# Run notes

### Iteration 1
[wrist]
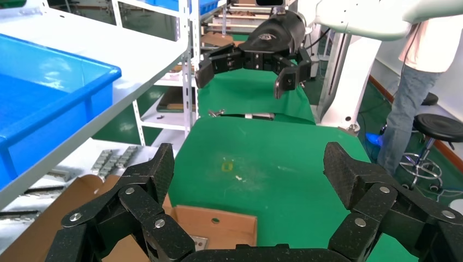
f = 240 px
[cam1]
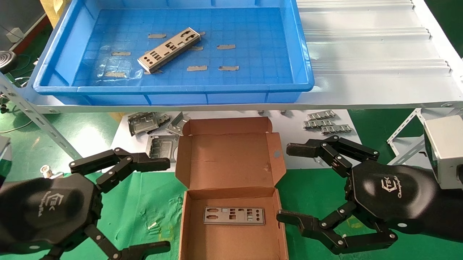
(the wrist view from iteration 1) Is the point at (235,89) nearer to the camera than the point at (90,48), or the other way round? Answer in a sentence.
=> Looking at the point at (90,48) and the point at (235,89), what sits nearer the lens is the point at (90,48).
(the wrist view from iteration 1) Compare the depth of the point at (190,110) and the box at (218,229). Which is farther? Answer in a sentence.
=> Of the point at (190,110) and the box at (218,229), the one with the larger depth is the point at (190,110).

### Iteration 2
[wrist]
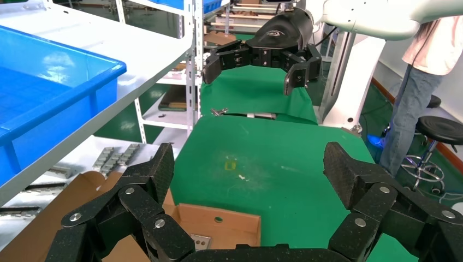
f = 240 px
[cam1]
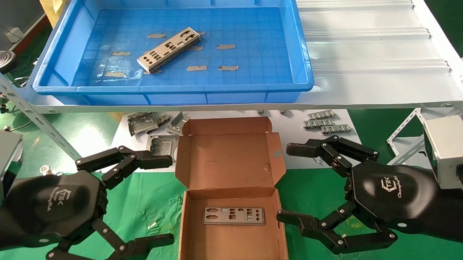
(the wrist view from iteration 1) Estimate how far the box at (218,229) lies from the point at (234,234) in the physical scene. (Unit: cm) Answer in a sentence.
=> The 3D distance between the point at (234,234) and the box at (218,229) comes to 3.4 cm.
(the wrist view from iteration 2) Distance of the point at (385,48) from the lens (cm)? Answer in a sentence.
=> The estimated depth of the point at (385,48) from the camera is 319.8 cm.
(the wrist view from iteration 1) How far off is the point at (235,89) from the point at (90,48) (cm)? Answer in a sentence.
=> The point at (90,48) and the point at (235,89) sit about 90.9 cm from each other.
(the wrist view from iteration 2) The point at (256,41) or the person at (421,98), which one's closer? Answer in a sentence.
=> The nearer to the camera, of the person at (421,98) and the point at (256,41), is the point at (256,41).
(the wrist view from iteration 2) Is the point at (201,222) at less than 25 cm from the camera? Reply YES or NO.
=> NO.
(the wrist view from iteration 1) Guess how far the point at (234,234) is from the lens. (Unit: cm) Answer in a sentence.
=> From where the picture was taken, the point at (234,234) is about 50.6 cm away.
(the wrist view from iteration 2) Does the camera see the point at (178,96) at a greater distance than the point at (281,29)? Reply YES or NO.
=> YES.
